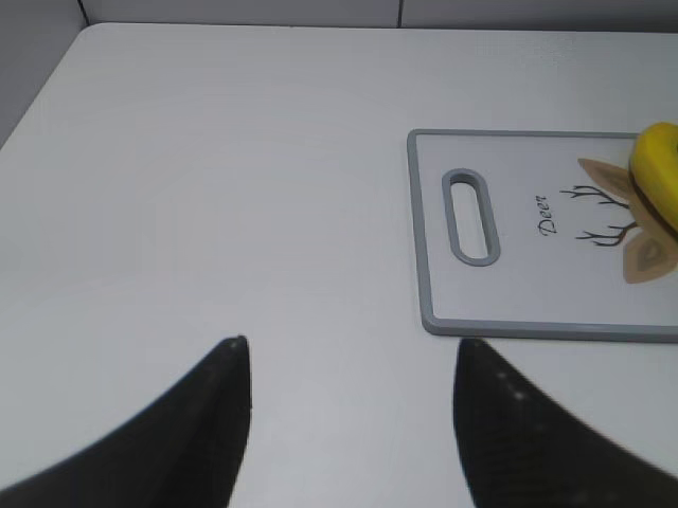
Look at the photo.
distance from camera to the spot at pixel (36, 36): 55.3 cm
the spot at pixel (331, 39) camera range: 63.8 cm
the spot at pixel (183, 137) minus the spot at pixel (658, 187) depth: 8.3 cm
viewer distance to the spot at pixel (488, 237): 43.0 cm
farther from viewpoint the spot at pixel (420, 318) vs the spot at pixel (216, 193): the spot at pixel (216, 193)
point-to-point distance the spot at pixel (183, 137)–the spot at pixel (331, 39): 23.5 cm
